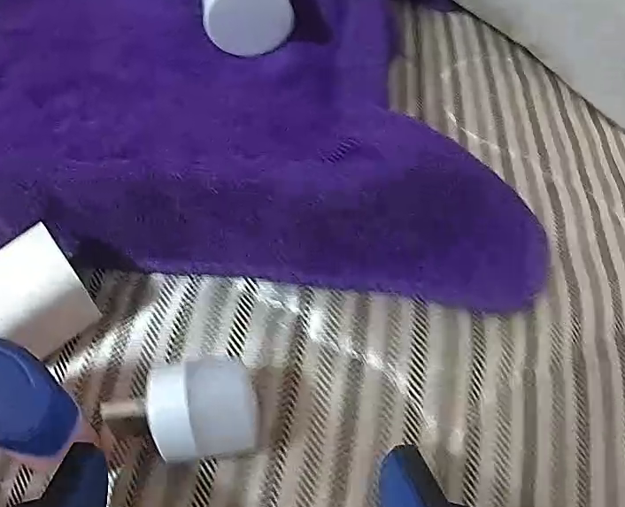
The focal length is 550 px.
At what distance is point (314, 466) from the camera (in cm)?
12.1

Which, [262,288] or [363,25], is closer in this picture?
[262,288]

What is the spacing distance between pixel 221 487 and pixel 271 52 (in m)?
0.17

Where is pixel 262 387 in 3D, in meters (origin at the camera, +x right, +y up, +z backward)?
(-0.012, -0.034, -0.134)

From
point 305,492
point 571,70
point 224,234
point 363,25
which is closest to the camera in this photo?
point 305,492

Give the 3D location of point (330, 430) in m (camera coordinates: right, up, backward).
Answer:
(0.005, -0.043, -0.127)

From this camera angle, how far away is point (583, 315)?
0.487 ft

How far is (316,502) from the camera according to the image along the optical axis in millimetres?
116

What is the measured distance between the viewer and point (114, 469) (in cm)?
12.0

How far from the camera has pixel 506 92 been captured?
0.711 feet

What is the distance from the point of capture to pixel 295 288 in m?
0.15

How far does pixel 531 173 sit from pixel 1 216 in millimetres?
175

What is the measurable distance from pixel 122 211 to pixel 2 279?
0.04m

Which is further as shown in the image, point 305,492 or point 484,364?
point 484,364

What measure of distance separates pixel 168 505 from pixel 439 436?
0.222ft

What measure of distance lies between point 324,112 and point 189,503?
0.457ft

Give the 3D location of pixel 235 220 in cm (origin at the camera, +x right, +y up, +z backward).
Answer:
(-1.9, 0.8, -13.4)

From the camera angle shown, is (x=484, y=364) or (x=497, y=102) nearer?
(x=484, y=364)

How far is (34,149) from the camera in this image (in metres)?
0.19

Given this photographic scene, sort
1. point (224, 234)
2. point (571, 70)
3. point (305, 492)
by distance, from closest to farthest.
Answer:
point (305, 492), point (224, 234), point (571, 70)

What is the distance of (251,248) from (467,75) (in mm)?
141

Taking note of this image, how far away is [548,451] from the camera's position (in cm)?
12.3

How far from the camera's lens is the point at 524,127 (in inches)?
7.96
